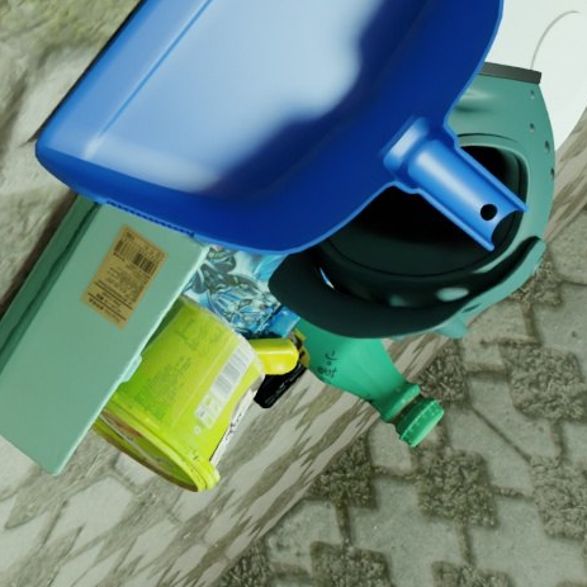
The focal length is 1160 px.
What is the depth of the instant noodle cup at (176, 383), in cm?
81.8
